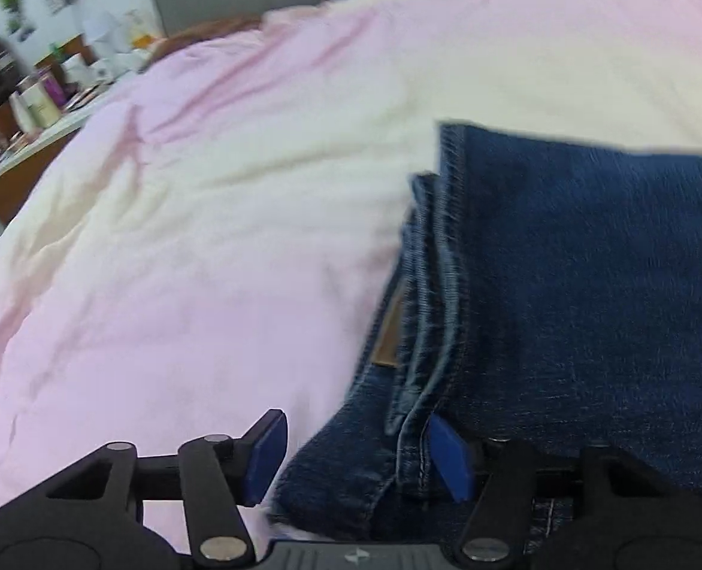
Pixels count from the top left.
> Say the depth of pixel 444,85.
13.4 inches
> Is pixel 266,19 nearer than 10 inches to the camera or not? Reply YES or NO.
NO
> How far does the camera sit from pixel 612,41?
13.3 inches
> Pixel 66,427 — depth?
8.9 inches
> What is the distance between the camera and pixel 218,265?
10.9 inches
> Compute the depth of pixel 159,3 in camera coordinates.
32.4 inches
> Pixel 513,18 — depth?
15.9 inches
